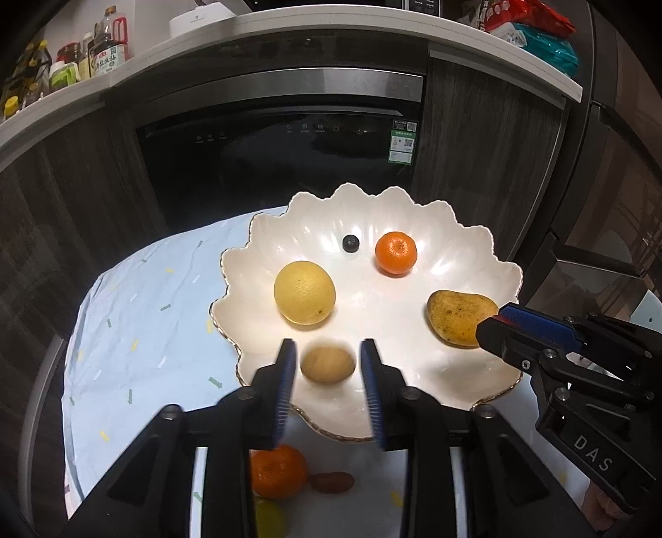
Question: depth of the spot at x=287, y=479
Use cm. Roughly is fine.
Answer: Around 13 centimetres.

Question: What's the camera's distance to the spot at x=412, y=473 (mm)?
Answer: It's 47 millimetres away.

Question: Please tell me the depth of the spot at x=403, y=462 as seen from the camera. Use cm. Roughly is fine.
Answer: About 16 centimetres.

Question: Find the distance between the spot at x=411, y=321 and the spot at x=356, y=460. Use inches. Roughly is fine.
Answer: Around 6 inches, point to point.

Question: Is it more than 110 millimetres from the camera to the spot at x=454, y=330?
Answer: yep

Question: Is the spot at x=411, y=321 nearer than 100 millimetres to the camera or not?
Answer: nope

